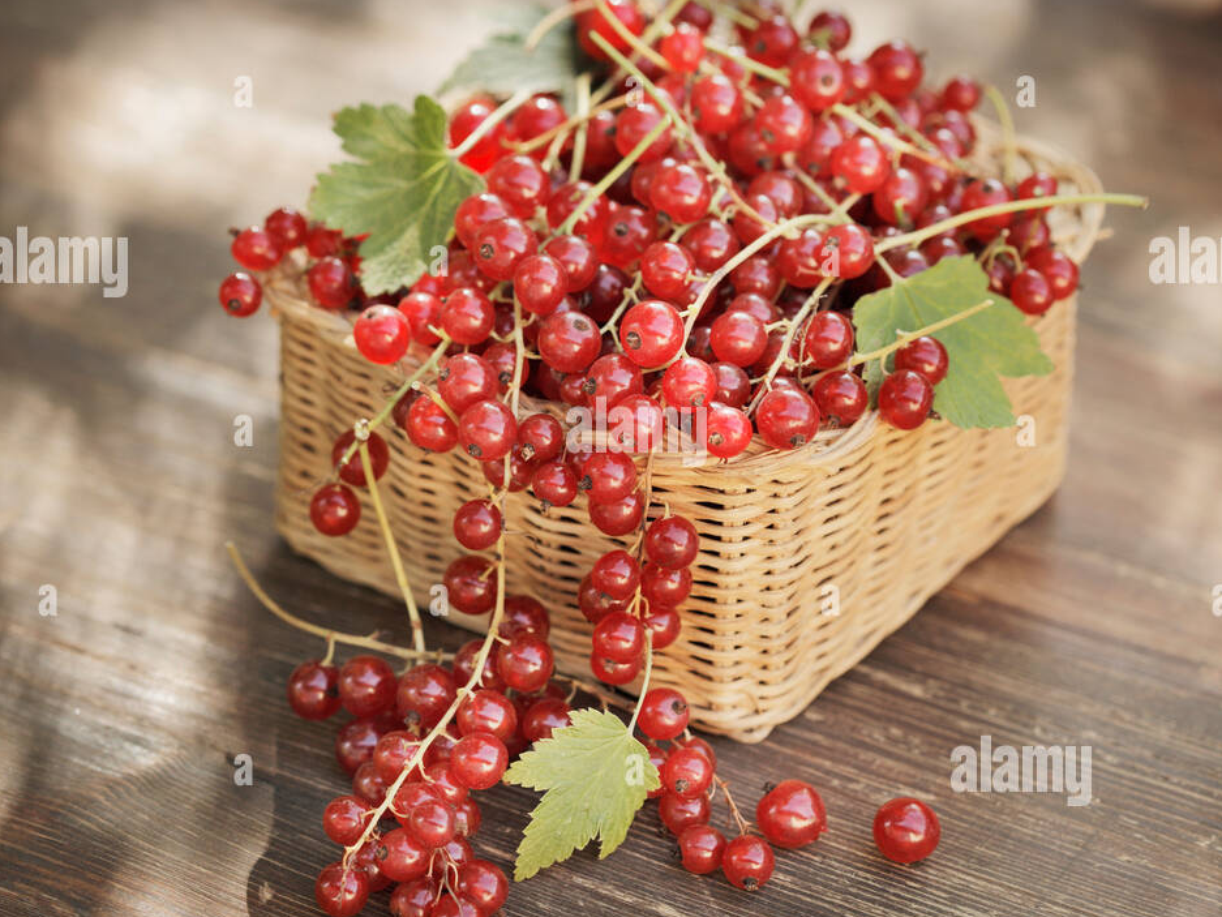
(1) How far into the scene is the berry stem at (1004, 211), counting from the camera? A rough figure will do. Tell me briefly.
Solution: Around 39 centimeters.
(2) Not the pixel distance, the real one: how far is the cluster of redcurrants at (428, 772) from the berry stem at (1004, 211)? A rough figure will do. Tell me briefly.
Solution: That's roughly 13 centimeters.
(3) Tell me the distance between the point at (88, 869) and the wicker basket at (747, 513). A rough figure will do. Tell me briefly.
Solution: 11 centimeters
